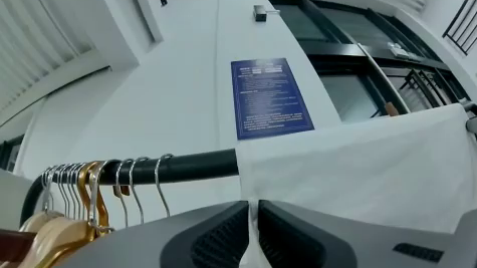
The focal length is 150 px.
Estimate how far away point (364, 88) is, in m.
1.34
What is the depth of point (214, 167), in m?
0.12
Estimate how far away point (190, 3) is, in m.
1.33
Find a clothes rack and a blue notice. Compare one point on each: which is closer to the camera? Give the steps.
Clothes rack: pixel (215, 164), depth ≈ 12.5 cm
Blue notice: pixel (269, 103), depth ≈ 62.5 cm
Compare the depths: 12.5 < 62.5
Closer to the camera: clothes rack
